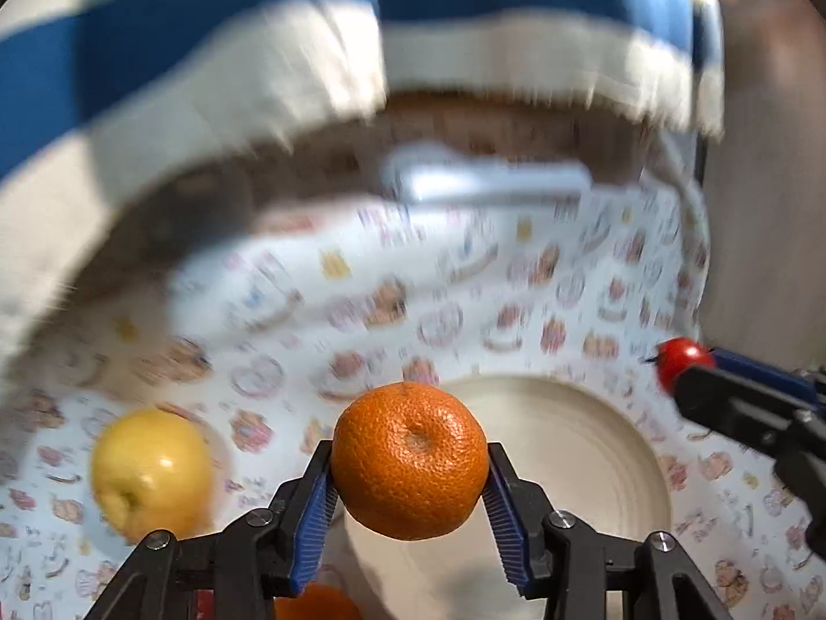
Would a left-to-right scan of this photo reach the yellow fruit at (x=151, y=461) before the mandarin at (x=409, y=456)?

yes

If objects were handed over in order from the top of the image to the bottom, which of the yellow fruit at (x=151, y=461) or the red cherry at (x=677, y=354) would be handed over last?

the yellow fruit

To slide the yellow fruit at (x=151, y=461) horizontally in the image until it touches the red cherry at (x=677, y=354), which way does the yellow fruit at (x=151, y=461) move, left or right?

right

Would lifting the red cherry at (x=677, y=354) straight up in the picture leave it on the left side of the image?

no

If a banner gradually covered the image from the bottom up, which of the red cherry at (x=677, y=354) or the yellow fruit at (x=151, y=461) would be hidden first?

the yellow fruit

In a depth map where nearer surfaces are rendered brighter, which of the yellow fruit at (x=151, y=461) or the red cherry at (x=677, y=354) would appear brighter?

the red cherry

